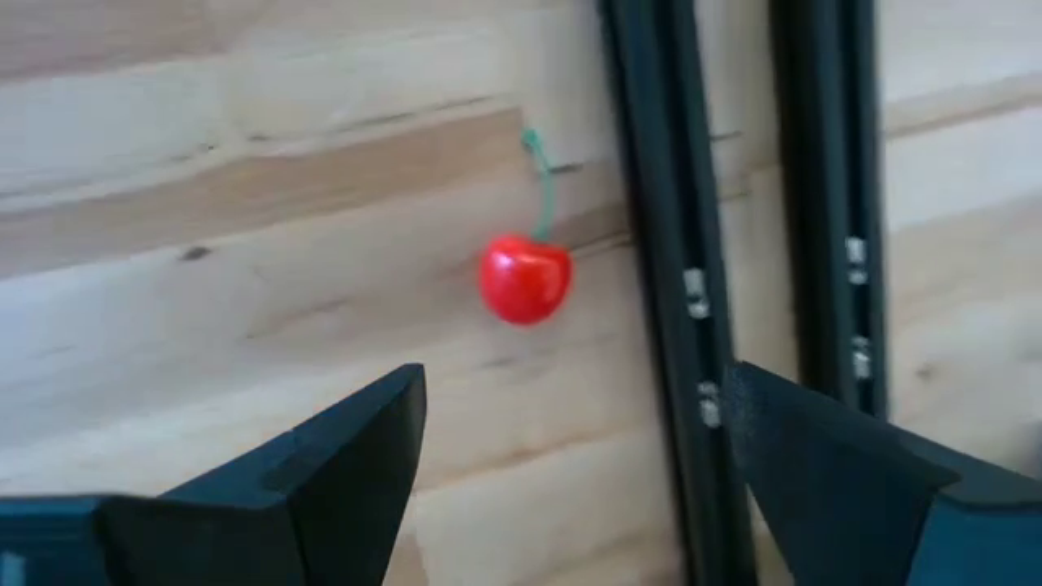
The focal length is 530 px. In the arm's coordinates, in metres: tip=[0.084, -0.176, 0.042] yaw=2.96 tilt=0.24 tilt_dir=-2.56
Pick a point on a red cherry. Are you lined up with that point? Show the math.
Red cherry: at (526, 266)
Going straight down, the gripper lands at: (534, 326)
Offset right in the picture ≈ -0.003 m
Offset up in the picture ≈ 0.018 m
Picture right, in the arm's axes = (cos(yaw), sin(yaw)) = (cos(2.96), sin(2.96)) = (-0.984, 0.181)
Picture up, in the arm's axes = (-sin(yaw), cos(yaw)) = (-0.181, -0.984)
Move = offset right × picture right + offset up × picture up = -0.003 × (-0.984, 0.181) + 0.018 × (-0.181, -0.984) = (0.000, -0.018) m
New position = tip + move = (0.084, -0.176) + (0.000, -0.018) = (0.084, -0.194) m
Distance to move = √(0.000² + (-0.018)²) = 0.018 m
Lined up (within 0.02 m)? 0.018 < 0.02, so yes
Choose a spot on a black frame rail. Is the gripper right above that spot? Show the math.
Black frame rail: at (823, 30)
Going straight down, the gripper lands at: (534, 326)
Offset right in the picture ≈ 0.089 m
Offset up in the picture ≈ 0.086 m
Picture right, in the arm's axes = (cos(yaw), sin(yaw)) = (cos(2.96), sin(2.96)) = (-0.984, 0.181)
Picture up, in the arm's axes = (-sin(yaw), cos(yaw)) = (-0.181, -0.984)
Move = offset right × picture right + offset up × picture up = 0.089 × (-0.984, 0.181) + 0.086 × (-0.181, -0.984) = (-0.103, -0.069) m
New position = tip + move = (0.084, -0.176) + (-0.103, -0.069) = (-0.019, -0.245) m
Distance to move = √((-0.103)² + (-0.069)²) = 0.124 m
Lined up (within 0.02 m)? 0.124 ≥ 0.02, so no
